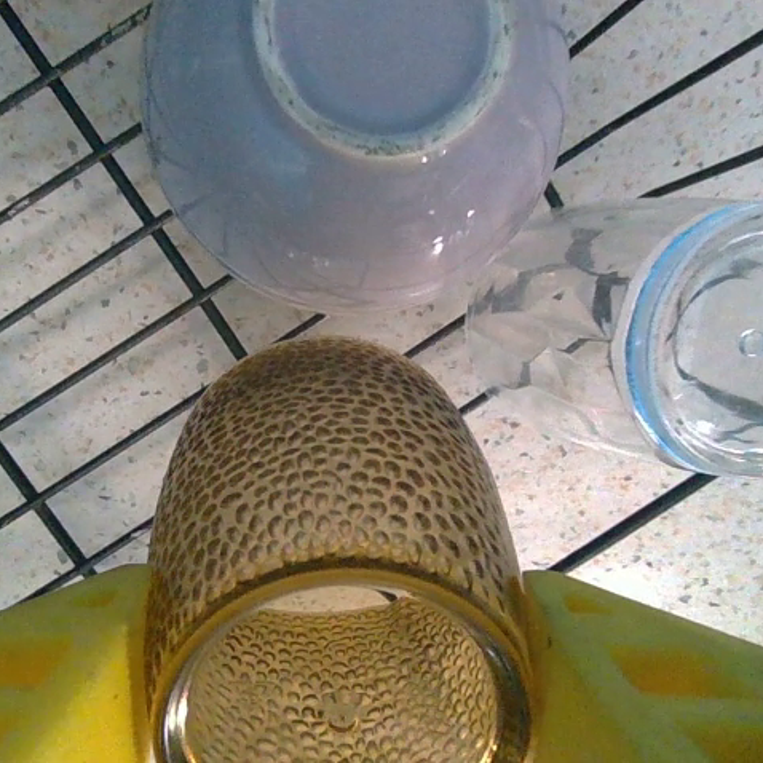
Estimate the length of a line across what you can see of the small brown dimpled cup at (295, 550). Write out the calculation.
Physical size ~ 5.3 cm
Endpoints: (150, 550), (513, 550)
Apparent size = 513 - 150 = 363 px
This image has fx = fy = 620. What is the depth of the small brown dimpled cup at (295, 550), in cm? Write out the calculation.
Depth = focal length * physical size / apparent size = 620 * 5.3 / 363 = 9.1 cm
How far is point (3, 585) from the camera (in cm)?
22.1
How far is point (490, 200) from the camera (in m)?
0.137
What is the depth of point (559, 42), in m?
0.134
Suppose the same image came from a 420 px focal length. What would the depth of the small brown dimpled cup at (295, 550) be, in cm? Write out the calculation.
Depth = focal length * physical size / apparent size = 420 * 5.3 / 363 = 6.1 cm
